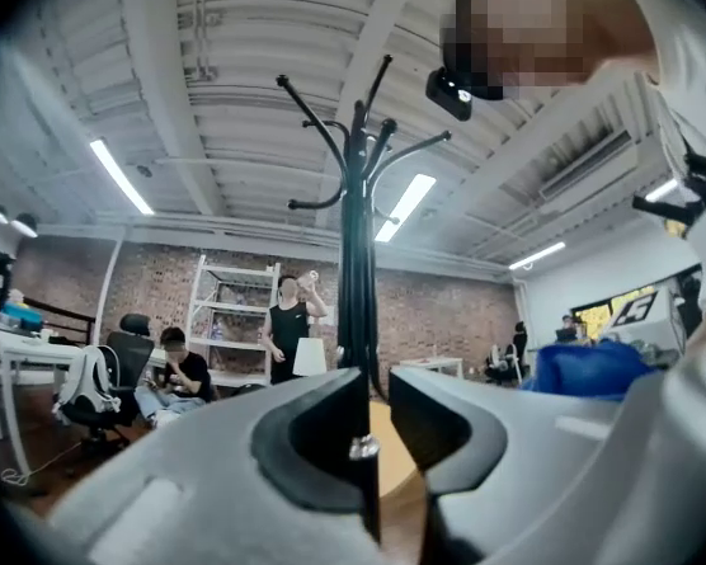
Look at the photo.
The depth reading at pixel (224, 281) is 8 ft.
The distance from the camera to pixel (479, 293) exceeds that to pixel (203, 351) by 5 ft.
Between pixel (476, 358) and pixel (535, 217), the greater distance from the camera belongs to pixel (476, 358).
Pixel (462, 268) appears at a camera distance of 12 ft.
